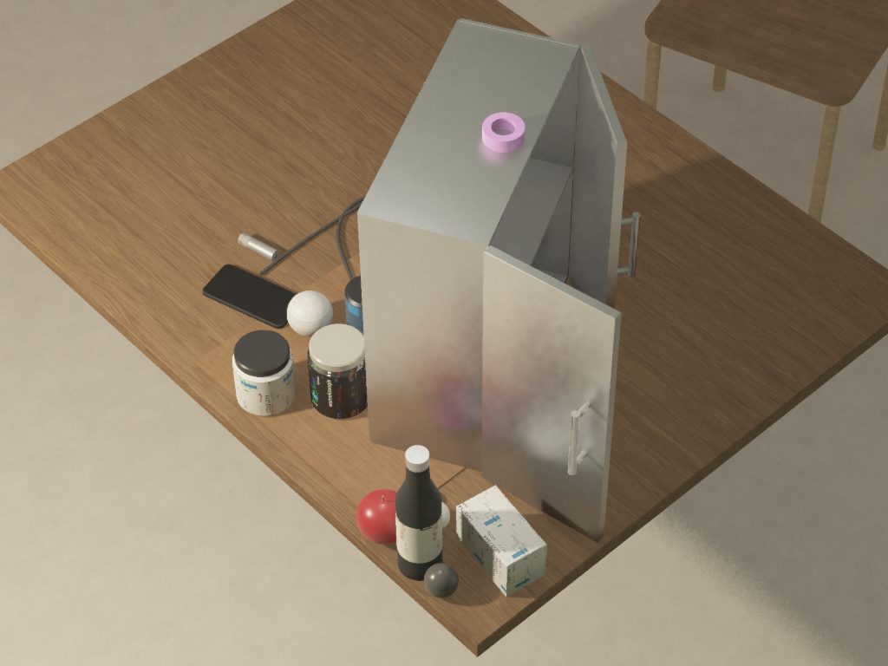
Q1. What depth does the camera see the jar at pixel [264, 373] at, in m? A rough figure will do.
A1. 3.0 metres

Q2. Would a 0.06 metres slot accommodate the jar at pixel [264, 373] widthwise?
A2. No

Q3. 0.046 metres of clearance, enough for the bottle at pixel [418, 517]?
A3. No

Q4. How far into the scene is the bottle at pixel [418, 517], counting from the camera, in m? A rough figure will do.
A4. 2.8 metres

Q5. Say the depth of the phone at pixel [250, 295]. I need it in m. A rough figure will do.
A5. 3.2 metres

